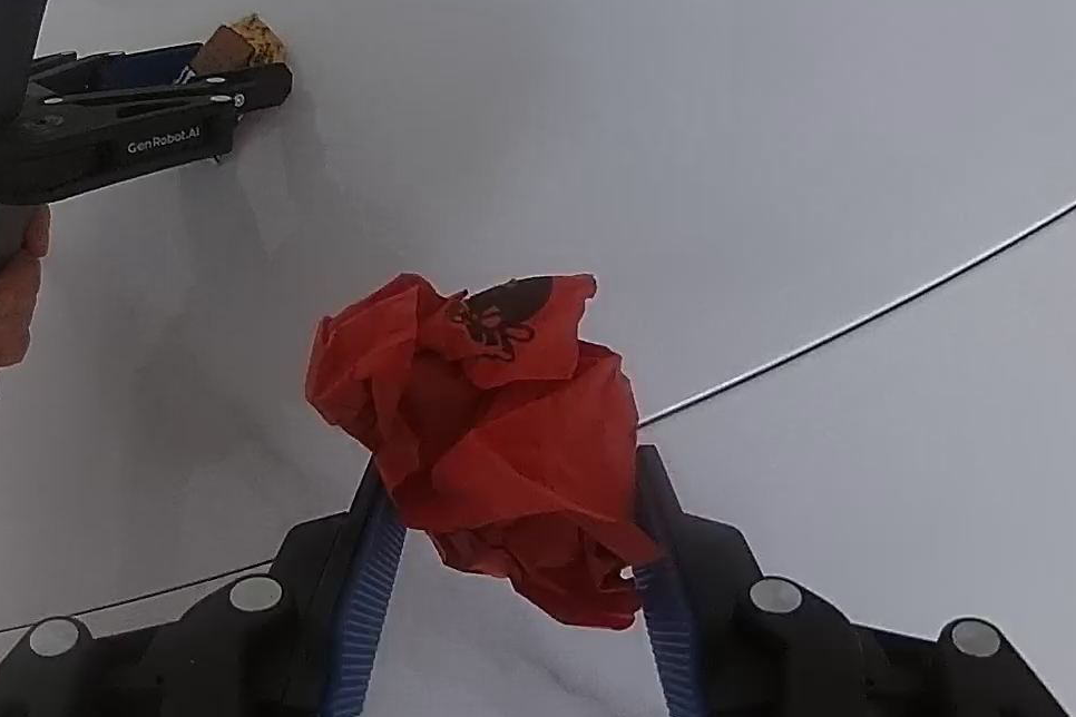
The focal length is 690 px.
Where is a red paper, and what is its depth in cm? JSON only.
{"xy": [496, 424], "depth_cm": 10.8}
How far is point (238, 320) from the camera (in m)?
0.25
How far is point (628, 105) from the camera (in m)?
0.23
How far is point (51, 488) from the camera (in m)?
0.26
